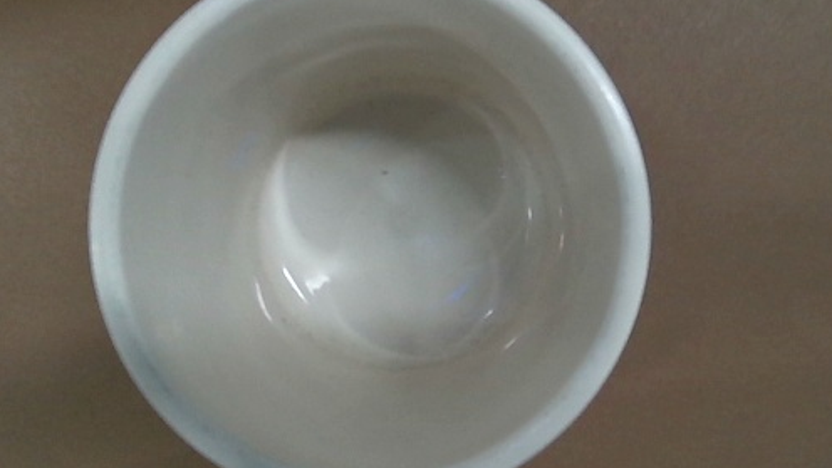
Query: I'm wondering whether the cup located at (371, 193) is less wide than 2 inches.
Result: No.
